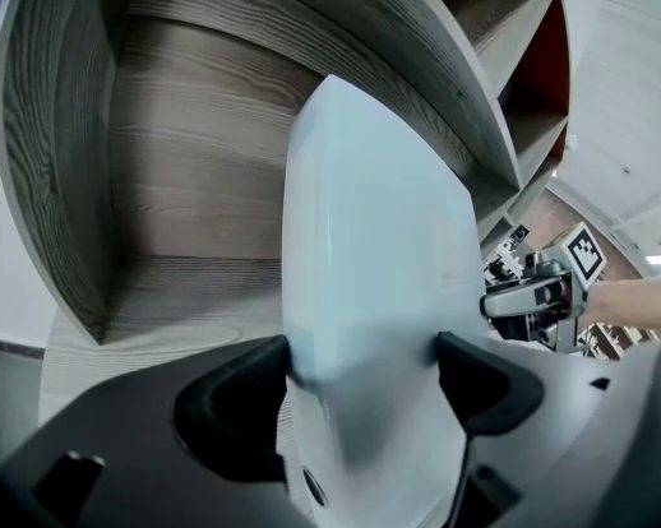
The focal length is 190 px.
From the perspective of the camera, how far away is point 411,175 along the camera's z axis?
0.342ft

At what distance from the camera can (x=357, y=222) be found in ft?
0.278

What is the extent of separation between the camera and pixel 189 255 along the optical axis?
264 millimetres

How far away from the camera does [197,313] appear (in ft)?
0.725

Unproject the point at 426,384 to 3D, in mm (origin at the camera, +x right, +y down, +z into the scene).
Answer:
(54, 73, 97)

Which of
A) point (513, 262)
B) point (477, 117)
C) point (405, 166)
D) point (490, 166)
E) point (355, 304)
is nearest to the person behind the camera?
point (355, 304)

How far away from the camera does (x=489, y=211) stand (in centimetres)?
33.4

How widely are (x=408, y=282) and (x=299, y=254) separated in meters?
0.059

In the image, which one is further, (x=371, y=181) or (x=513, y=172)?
(x=513, y=172)

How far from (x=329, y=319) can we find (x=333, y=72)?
0.232 meters

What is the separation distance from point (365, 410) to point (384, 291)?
5.6cm

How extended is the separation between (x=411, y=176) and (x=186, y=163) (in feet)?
0.759

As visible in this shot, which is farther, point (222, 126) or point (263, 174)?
point (263, 174)

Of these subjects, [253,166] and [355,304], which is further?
[253,166]

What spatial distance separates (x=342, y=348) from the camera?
75 millimetres

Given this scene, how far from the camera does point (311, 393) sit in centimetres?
7.8

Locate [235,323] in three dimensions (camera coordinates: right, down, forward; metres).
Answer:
(-0.121, 0.076, 0.236)

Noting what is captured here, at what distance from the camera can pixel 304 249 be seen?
8.6cm

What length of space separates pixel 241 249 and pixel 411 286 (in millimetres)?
273

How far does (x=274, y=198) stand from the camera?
25.7 cm

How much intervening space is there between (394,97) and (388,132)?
0.157 m

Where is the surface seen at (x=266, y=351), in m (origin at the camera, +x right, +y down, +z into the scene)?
(-0.029, 0.039, 0.083)

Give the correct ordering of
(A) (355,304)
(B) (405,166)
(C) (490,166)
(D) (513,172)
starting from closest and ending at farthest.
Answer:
(A) (355,304)
(B) (405,166)
(D) (513,172)
(C) (490,166)
